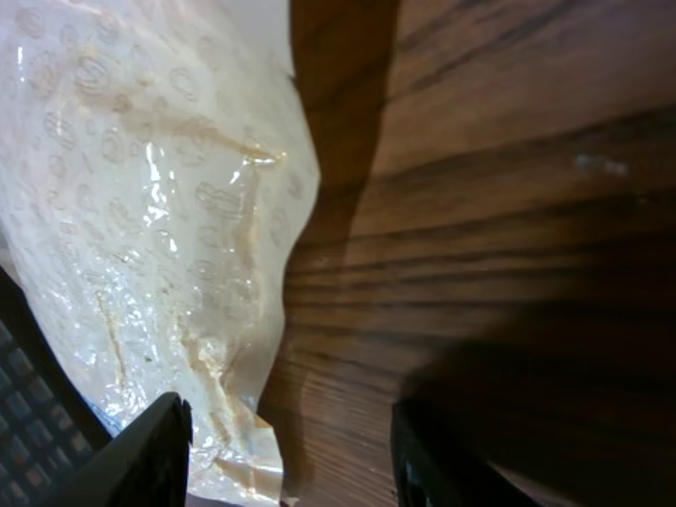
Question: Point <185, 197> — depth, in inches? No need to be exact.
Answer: Estimated at 3 in.

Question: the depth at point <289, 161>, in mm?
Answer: Point <289, 161> sits about 76 mm away.

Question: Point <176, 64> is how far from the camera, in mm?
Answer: About 70 mm from the camera.

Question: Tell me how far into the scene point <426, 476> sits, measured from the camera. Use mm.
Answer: Looks like 73 mm.

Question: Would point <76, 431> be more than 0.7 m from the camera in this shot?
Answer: No.

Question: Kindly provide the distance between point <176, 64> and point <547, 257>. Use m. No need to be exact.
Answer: ~0.06 m

